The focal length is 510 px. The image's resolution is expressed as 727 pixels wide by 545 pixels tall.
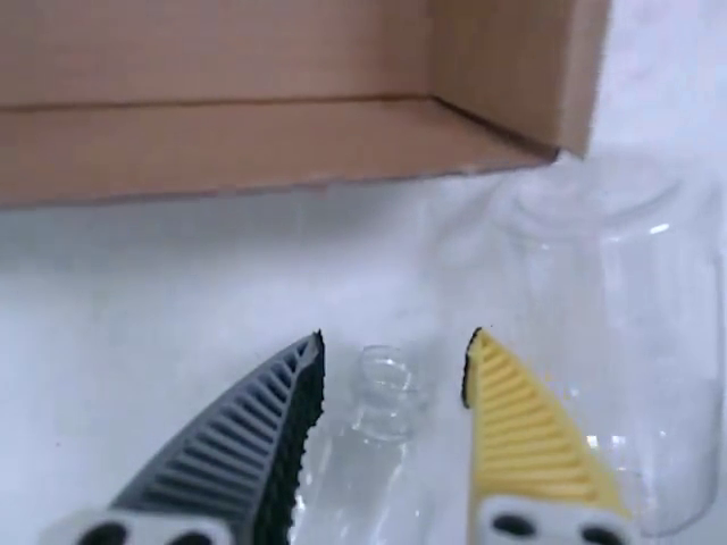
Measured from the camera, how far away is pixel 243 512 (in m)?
0.081

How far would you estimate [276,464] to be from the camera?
9.2 centimetres

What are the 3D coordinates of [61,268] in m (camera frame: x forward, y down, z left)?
(0.118, -0.001, 0.070)

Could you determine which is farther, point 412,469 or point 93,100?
point 412,469

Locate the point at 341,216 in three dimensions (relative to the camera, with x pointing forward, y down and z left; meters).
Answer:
(0.122, -0.014, 0.006)

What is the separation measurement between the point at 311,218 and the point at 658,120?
0.086 m

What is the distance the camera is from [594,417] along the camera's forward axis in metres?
0.159

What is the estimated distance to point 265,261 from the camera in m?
0.124

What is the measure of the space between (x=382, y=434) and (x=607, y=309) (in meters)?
0.073

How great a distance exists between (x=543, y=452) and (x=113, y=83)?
10.8 cm

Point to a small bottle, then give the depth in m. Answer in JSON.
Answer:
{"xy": [381, 404], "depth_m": 0.146}

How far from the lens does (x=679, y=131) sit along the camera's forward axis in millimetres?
124

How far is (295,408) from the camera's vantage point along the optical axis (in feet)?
0.349

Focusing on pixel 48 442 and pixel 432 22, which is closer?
pixel 432 22

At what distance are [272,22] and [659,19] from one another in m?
0.085

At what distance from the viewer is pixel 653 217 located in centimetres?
13.3

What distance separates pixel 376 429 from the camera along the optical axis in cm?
15.0

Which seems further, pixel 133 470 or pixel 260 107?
pixel 133 470
